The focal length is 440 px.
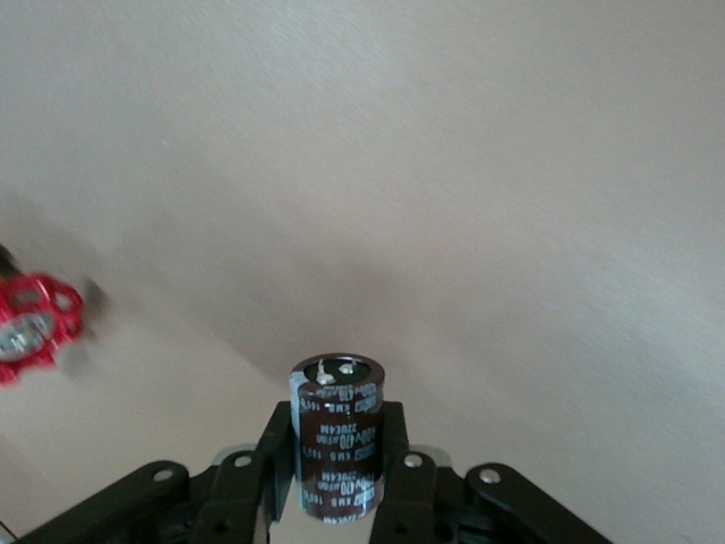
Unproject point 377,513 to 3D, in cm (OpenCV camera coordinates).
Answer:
(0.2, 4.9, 9.0)

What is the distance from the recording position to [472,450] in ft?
0.65

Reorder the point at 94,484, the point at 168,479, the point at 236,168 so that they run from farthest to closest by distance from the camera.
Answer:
the point at 94,484
the point at 236,168
the point at 168,479

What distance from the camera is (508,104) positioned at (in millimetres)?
164

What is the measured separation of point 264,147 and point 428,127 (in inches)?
2.63

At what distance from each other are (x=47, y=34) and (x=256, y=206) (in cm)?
11.2

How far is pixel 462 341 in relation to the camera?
0.19 meters

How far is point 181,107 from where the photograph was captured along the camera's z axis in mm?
180

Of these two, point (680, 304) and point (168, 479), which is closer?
point (168, 479)

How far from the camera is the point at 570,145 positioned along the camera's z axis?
0.540ft

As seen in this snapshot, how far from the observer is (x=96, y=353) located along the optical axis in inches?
8.34

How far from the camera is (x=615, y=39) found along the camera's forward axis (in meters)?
0.15

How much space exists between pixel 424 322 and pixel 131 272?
13.4cm

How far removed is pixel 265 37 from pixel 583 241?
0.15 meters

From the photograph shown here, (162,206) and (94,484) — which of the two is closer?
(162,206)

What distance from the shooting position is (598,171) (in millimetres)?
165

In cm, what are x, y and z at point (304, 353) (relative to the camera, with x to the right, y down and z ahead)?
(-2.8, 3.4, 19.7)

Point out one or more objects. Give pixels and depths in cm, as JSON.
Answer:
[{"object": "capacitor", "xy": [335, 438], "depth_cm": 13.2}]
